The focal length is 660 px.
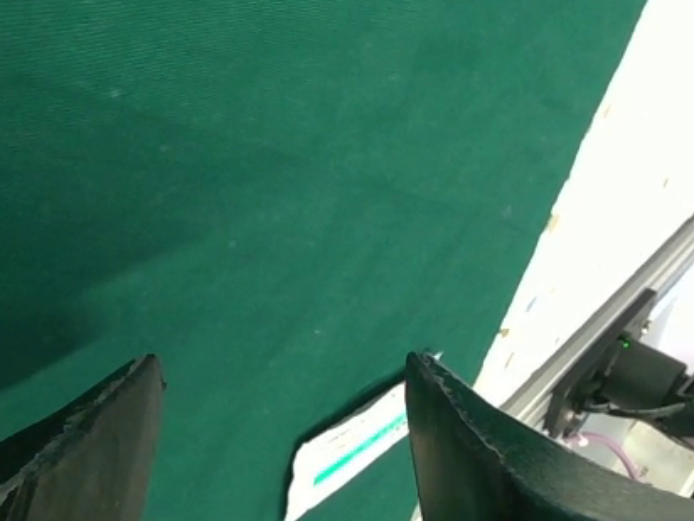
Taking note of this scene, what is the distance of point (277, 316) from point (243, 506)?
0.269ft

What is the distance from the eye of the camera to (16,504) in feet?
0.238

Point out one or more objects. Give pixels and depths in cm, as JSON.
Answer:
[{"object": "drape", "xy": [194, 96], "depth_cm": 14.7}, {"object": "striped packet", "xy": [352, 456], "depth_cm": 28.7}]

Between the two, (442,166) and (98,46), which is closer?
(98,46)

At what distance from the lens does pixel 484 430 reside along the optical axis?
0.324ft

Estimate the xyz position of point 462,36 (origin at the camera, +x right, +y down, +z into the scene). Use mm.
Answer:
(38, -75, 219)

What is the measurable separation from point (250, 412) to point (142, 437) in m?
0.092

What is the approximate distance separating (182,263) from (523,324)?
290 millimetres

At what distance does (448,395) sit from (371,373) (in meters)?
0.161

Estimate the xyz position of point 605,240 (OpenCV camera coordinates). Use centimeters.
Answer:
(18.5, -1.5, 47.6)

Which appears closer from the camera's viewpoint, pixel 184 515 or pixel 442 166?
pixel 184 515

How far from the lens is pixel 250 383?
0.694 feet

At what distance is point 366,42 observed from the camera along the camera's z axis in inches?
7.24

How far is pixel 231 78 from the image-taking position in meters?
0.153

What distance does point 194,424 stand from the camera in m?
0.198

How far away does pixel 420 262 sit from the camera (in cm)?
26.4

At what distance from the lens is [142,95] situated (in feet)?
0.449

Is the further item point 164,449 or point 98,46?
point 164,449
